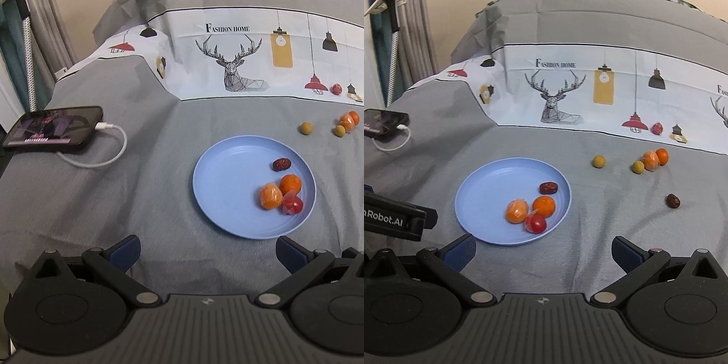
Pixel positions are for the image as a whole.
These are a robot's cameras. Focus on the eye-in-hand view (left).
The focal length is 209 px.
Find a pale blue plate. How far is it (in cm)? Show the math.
Pixel: (229, 182)
Edges: (195, 164), (312, 210)
Size in pixels = √((312 - 195)² + (210 - 164)²) = 126 px
True size ≈ 19.8 cm
Distance = focal length × true size / size in pixels = 209 × 19.8 / 126 = 32.8 cm
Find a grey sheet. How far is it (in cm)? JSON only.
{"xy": [89, 196], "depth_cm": 20.4}
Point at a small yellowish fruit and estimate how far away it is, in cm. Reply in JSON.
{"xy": [340, 130], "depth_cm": 39.6}
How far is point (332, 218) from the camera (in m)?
0.290
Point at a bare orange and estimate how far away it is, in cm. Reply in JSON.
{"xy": [291, 184], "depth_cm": 30.9}
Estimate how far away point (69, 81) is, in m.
0.306
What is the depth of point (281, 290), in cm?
6.3
